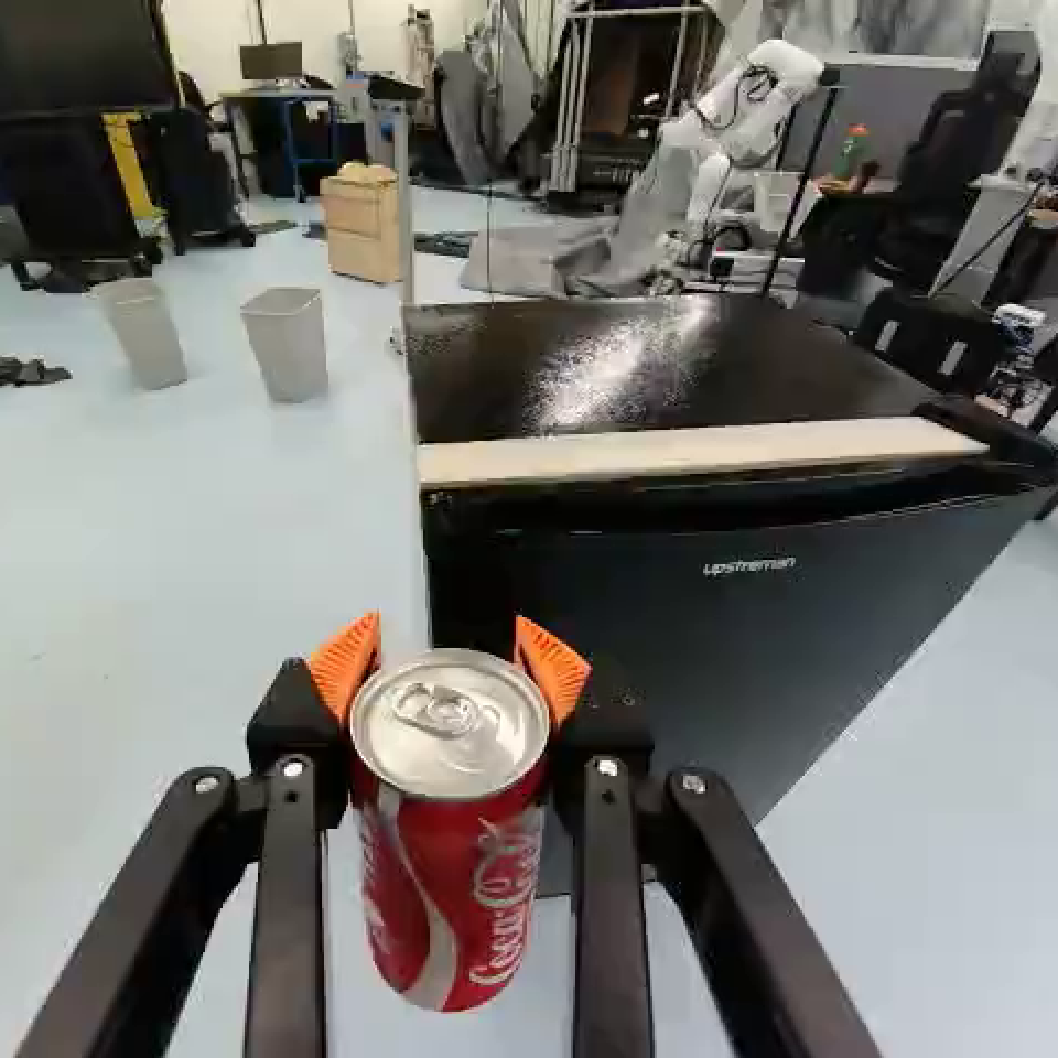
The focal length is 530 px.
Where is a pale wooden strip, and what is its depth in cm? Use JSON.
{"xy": [710, 450], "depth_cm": 39.3}
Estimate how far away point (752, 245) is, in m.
2.20
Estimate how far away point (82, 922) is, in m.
0.84
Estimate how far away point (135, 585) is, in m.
1.42
